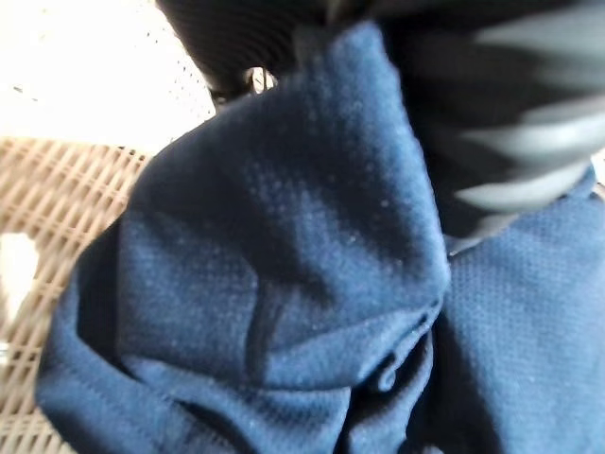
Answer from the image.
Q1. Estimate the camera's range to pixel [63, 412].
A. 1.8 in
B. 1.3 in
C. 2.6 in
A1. C. 2.6 in

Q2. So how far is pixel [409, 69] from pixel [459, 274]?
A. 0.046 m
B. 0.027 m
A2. A. 0.046 m

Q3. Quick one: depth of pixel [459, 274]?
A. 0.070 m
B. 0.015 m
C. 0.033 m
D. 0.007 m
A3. A. 0.070 m

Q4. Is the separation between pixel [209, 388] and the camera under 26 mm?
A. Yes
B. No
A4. B. No

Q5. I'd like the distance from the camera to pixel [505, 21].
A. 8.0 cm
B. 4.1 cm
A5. B. 4.1 cm

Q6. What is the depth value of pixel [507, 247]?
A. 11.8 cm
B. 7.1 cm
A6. B. 7.1 cm

